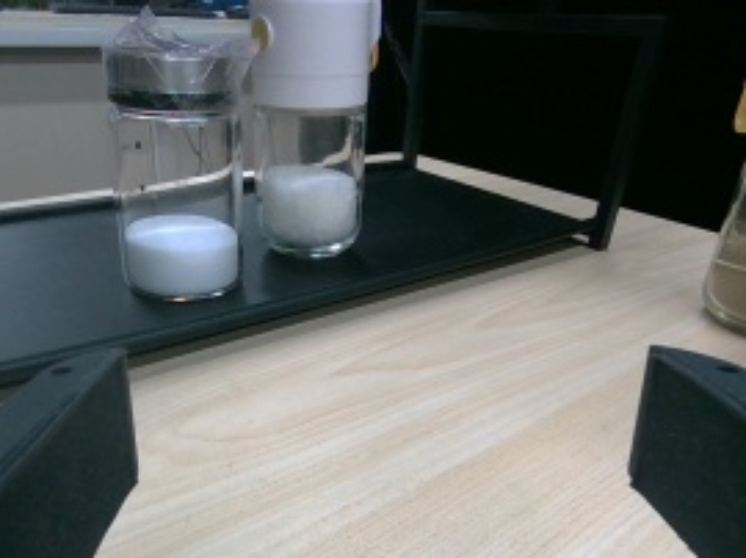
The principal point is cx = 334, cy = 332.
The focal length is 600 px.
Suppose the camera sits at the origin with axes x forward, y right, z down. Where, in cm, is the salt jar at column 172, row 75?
(23.6, -6.4, -10.1)
